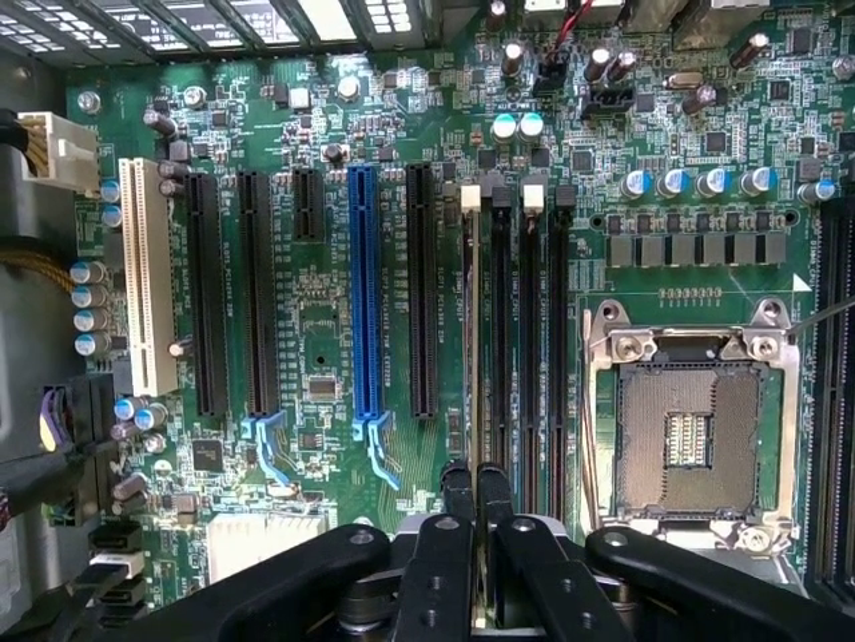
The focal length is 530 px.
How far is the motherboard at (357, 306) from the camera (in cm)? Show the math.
Actual size: about 27.4 cm
Edge pixels: (81, 314), (839, 293)
Apparent size = sqrt((839 - 81)^2 + (314 - 293)^2) = 758 px
Depth = focal length * actual size / apparent size = 530 * 27.4 / 758 = 19.2 cm
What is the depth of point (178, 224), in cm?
19.9
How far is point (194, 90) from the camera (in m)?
0.195
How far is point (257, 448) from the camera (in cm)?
18.9
